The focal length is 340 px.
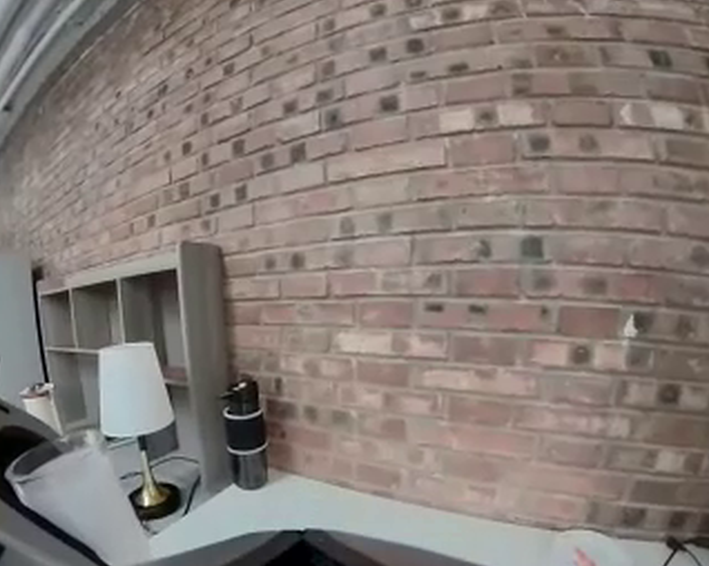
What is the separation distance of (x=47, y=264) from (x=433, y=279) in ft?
5.771

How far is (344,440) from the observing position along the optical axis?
67.5 centimetres

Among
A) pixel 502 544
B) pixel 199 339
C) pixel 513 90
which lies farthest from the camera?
pixel 199 339

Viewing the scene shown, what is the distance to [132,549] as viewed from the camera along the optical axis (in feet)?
0.362

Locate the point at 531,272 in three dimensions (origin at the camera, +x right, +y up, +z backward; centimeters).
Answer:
(29.6, 2.6, -56.0)

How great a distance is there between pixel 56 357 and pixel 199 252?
35.85 inches

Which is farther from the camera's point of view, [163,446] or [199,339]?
[163,446]

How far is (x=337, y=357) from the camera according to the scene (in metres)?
0.687

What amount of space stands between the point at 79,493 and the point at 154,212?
1001 millimetres

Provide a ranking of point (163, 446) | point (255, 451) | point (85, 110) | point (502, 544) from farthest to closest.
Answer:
1. point (85, 110)
2. point (163, 446)
3. point (255, 451)
4. point (502, 544)

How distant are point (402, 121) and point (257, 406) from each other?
0.642 metres

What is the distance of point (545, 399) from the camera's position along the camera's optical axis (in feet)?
1.762

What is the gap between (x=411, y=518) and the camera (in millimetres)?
564

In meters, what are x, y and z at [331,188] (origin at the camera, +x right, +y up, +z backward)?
(-0.045, 0.193, -0.703)

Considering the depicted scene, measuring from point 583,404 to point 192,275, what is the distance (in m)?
0.811

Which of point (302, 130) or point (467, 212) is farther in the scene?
point (302, 130)

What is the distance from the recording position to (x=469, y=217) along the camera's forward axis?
602mm

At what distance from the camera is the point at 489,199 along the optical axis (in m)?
0.590

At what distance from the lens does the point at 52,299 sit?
102.1cm

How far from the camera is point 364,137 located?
2.225 feet

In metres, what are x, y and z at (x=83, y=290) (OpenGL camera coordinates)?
(-0.880, 0.020, -0.920)

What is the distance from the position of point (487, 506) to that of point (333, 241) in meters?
0.610

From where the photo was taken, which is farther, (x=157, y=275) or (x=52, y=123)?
(x=52, y=123)
